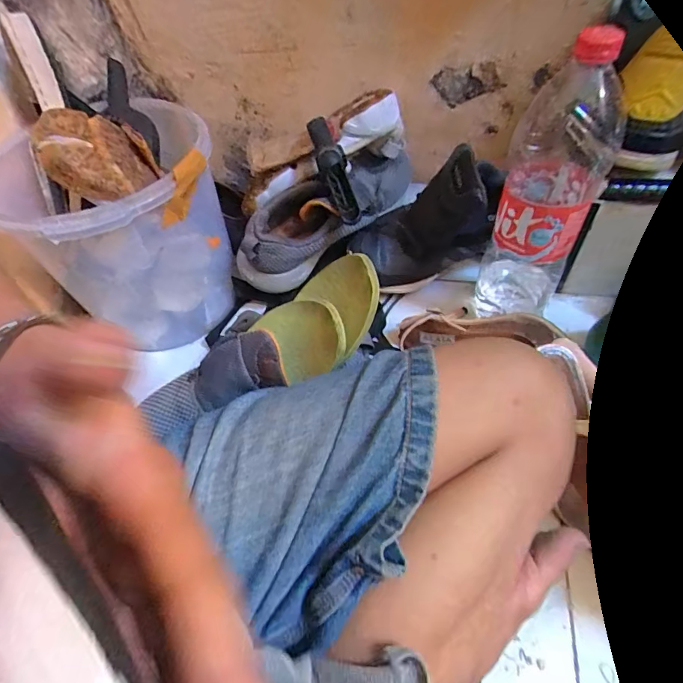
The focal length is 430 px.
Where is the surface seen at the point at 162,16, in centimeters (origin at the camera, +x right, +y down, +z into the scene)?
(-23.3, -42.5, 55.7)

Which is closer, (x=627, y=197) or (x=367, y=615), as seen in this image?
(x=367, y=615)

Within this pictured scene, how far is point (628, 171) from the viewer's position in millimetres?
447

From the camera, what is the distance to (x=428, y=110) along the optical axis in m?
0.58

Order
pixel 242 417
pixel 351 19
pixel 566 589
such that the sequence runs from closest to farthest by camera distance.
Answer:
1. pixel 242 417
2. pixel 566 589
3. pixel 351 19

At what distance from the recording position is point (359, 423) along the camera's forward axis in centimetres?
29.6

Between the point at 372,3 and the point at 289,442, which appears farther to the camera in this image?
the point at 372,3

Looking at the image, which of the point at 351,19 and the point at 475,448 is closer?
the point at 475,448

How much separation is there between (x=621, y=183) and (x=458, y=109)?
0.23 metres

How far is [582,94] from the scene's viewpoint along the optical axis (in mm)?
349

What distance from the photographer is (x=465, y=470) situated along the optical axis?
28.8 centimetres

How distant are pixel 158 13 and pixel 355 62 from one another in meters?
0.26

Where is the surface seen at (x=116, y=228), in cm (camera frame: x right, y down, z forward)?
(-21.0, -10.6, 39.9)

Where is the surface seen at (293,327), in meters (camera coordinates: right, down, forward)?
(-0.049, -0.014, 0.443)

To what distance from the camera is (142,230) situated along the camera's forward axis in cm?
41.5

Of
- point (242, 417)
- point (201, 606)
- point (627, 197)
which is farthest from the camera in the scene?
point (627, 197)

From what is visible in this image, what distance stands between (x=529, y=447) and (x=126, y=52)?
2.324ft

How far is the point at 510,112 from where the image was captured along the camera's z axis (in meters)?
0.56

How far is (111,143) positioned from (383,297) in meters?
0.36

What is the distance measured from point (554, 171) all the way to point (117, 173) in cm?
43.0

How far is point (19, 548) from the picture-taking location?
0.291 feet

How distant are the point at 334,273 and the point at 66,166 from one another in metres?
0.25

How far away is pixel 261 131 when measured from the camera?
66.5cm
